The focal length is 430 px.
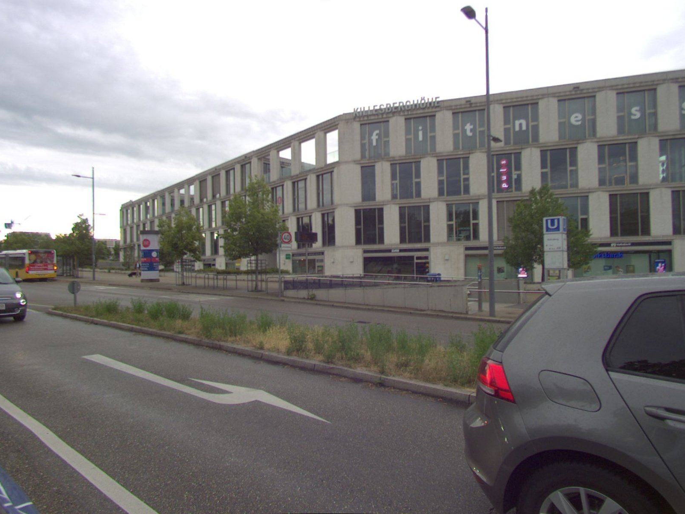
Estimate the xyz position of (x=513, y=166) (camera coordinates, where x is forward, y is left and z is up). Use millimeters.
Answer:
(37047, -14629, 7537)

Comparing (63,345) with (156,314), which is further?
(156,314)

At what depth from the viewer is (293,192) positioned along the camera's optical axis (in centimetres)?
4705

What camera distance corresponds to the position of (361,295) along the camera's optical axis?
59.2ft

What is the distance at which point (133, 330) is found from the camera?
30.8 ft

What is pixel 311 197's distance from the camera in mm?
44091

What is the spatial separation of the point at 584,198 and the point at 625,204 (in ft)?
9.57

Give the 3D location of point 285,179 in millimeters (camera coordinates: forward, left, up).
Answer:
(47632, 6366, 8457)

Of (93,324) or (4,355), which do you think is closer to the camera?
(4,355)

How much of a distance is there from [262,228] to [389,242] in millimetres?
17256

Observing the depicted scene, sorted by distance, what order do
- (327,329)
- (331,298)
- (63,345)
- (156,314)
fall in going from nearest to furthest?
(63,345) < (156,314) < (327,329) < (331,298)

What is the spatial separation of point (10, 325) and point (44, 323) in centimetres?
75

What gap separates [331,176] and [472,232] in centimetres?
1444

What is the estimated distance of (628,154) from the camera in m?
34.7

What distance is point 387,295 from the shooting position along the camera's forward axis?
1717cm

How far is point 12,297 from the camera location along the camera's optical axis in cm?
1125

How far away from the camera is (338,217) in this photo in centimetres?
4088

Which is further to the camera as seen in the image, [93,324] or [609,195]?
[609,195]

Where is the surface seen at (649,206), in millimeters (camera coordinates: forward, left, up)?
(34331, -24045, 3861)

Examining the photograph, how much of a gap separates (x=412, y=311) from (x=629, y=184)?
94.4 ft

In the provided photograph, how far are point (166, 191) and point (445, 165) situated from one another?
54.2 meters

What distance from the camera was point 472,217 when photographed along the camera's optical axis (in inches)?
1491

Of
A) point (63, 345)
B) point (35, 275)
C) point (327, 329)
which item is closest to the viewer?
point (63, 345)
